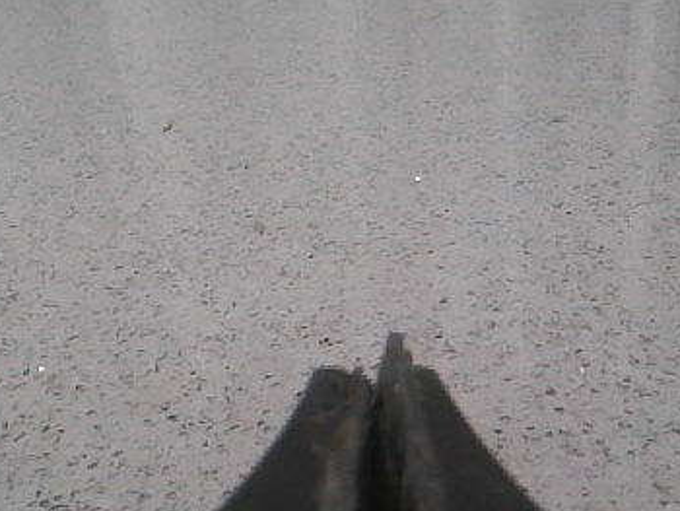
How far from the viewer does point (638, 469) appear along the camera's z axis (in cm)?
22.3

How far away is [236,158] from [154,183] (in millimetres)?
38

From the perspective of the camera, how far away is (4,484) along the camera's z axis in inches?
9.30

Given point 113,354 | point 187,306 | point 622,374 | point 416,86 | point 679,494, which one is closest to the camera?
point 679,494

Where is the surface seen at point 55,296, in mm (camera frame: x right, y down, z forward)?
(-93, 13, 316)

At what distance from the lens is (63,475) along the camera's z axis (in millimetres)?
237

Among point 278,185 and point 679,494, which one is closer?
point 679,494

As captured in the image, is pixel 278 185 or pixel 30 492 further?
pixel 278 185

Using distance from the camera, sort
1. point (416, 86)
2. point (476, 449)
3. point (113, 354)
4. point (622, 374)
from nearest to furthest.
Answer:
point (476, 449), point (622, 374), point (113, 354), point (416, 86)

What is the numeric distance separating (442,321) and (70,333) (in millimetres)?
113

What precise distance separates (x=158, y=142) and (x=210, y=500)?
242mm

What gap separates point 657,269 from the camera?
0.30m

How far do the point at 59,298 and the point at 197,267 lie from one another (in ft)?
0.15

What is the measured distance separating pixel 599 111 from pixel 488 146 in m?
0.07

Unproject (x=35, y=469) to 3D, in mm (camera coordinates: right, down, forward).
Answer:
(-74, 52, 240)

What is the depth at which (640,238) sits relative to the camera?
321mm

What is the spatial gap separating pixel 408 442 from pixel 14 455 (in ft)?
0.57

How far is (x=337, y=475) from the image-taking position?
0.301 feet

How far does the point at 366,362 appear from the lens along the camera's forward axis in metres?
0.27

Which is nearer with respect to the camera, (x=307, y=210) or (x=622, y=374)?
(x=622, y=374)

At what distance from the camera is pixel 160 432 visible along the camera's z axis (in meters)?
0.25

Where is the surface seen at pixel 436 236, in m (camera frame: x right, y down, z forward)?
(0.034, -0.007, 0.334)

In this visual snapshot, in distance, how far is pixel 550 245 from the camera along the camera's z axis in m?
0.32
